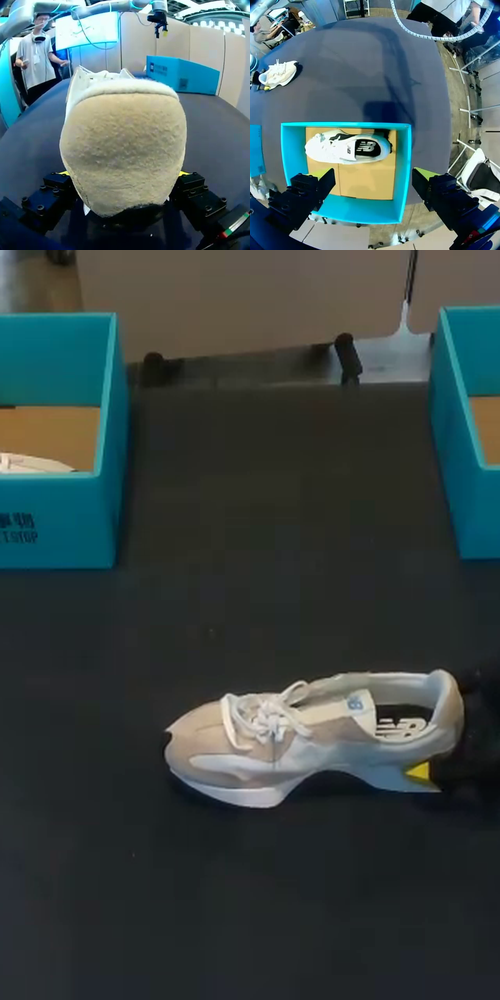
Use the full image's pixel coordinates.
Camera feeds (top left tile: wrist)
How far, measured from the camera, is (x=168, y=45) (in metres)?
1.605

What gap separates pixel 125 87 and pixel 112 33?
6.447ft

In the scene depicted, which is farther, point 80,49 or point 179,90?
point 80,49

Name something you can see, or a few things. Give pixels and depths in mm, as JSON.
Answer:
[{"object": "box", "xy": [185, 75], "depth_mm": 362}]

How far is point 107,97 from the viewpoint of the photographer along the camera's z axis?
44 millimetres

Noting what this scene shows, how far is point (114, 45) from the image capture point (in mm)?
1557

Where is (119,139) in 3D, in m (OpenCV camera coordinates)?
(-0.002, 0.006, 0.045)

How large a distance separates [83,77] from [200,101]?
0.405 meters

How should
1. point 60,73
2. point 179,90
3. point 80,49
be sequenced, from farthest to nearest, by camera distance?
point 60,73, point 80,49, point 179,90

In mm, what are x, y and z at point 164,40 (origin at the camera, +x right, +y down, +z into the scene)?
(755, -1627, 1551)

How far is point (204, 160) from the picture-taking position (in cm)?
13.7

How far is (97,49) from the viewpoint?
60.77 inches

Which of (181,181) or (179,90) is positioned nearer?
(181,181)

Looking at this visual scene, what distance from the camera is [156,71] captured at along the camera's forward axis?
0.521 m

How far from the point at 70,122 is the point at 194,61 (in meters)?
2.620

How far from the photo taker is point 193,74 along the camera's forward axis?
36.0 centimetres

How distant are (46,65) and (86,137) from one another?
1379 mm

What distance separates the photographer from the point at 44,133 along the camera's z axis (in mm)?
201
